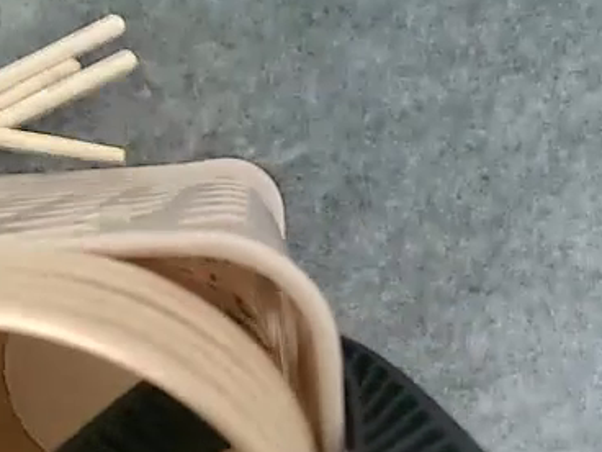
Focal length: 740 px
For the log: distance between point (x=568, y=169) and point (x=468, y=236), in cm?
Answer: 4.1 cm
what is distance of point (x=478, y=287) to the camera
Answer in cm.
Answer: 25.7 cm
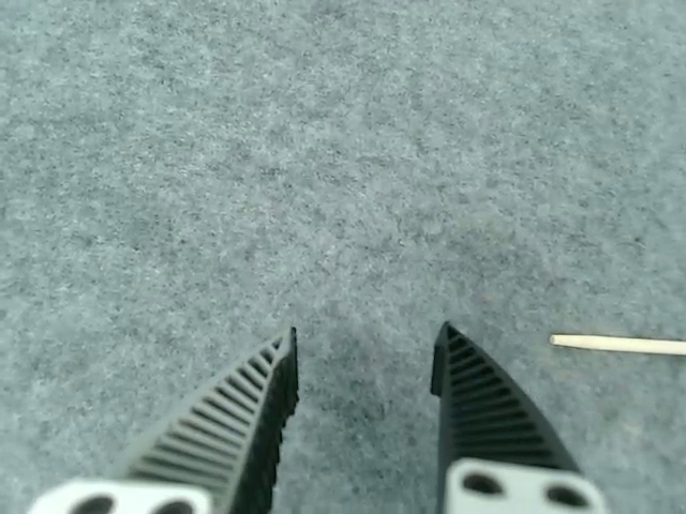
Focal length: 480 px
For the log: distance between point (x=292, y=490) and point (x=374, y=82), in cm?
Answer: 15.7 cm
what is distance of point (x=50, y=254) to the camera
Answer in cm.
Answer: 16.5 cm
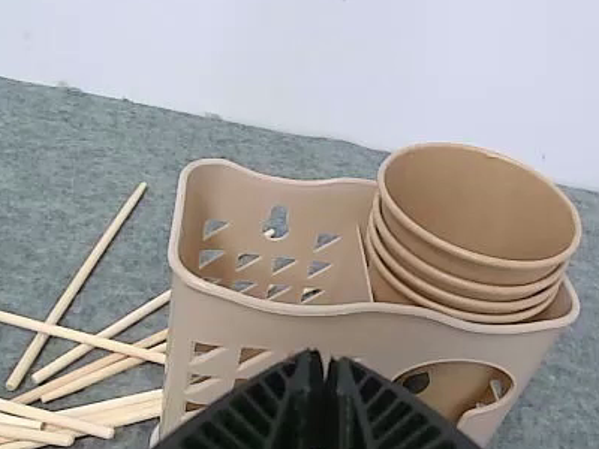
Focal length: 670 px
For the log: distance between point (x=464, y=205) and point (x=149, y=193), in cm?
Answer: 28.6 cm
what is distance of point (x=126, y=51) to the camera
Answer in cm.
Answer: 56.7 cm
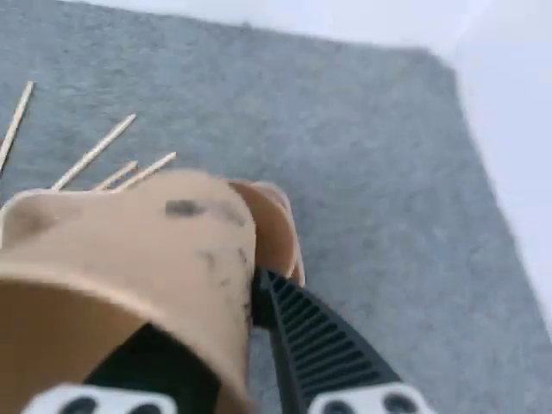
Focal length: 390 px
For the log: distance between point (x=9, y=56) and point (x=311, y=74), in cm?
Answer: 33.2 cm
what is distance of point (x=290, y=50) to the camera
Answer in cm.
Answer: 51.3 cm
